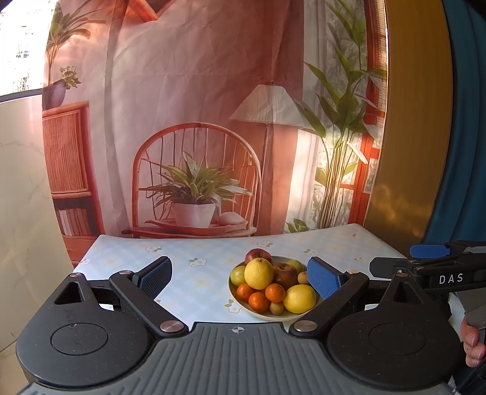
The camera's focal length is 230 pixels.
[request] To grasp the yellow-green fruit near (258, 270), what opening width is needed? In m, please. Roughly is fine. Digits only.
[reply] 0.05
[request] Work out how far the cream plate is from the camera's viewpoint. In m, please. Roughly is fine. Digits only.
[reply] 0.38
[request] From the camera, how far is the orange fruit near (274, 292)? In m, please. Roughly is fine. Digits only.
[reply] 0.38
